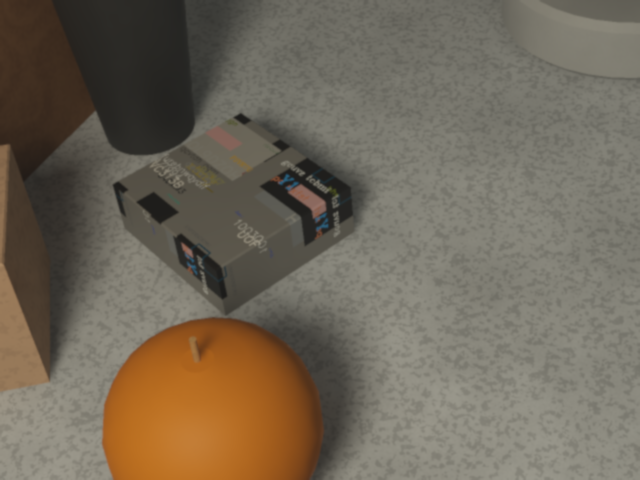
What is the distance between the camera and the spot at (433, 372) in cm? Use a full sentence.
From the lens, the spot at (433, 372) is about 44.4 cm away.
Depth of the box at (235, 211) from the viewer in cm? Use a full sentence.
From the viewpoint of this photo, the box at (235, 211) is 48.2 cm away.
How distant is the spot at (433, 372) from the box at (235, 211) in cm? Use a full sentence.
A straight line from the box at (235, 211) to the spot at (433, 372) would be 11.4 cm long.
